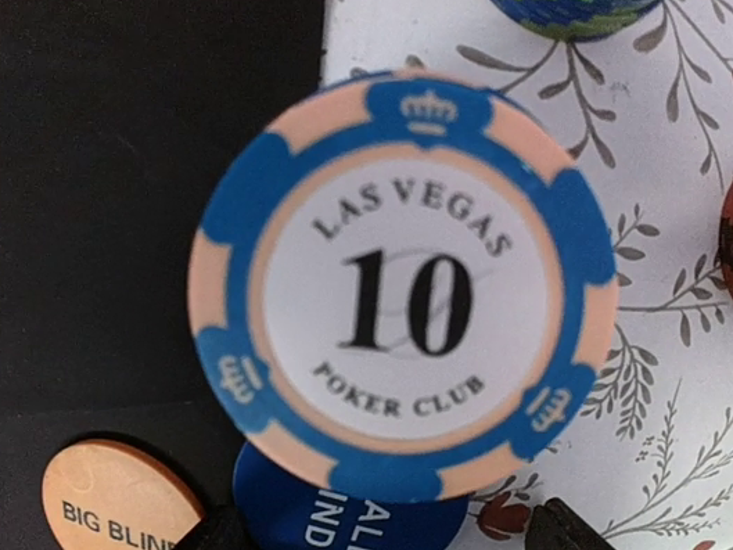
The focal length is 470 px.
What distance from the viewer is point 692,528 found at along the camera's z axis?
90 millimetres

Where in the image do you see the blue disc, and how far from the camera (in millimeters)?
[351, 528], 89 millimeters

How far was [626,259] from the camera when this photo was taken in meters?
0.085

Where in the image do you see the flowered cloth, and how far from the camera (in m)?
(669, 82), 0.080 m

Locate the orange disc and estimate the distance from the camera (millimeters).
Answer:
(115, 511), 91 millimeters

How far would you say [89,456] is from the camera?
0.295 feet

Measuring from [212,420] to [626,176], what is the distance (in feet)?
0.319

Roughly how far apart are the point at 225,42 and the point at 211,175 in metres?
0.027

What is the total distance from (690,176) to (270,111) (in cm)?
8.7

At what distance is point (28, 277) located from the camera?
8.9 centimetres

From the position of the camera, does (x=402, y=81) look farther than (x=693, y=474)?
No

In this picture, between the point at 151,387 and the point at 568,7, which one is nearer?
the point at 568,7

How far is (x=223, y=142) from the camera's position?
0.277ft

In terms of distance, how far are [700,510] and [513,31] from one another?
0.404 feet

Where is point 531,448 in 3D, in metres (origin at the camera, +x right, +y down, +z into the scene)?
(0.016, 0.016, 0.041)

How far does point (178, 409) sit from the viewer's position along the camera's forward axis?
0.090 metres

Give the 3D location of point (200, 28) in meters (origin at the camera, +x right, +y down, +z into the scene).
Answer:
(-0.034, -0.049, 0.082)

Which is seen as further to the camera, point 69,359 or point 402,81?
point 69,359

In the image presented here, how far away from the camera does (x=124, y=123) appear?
85mm

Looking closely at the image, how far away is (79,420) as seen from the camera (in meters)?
0.092
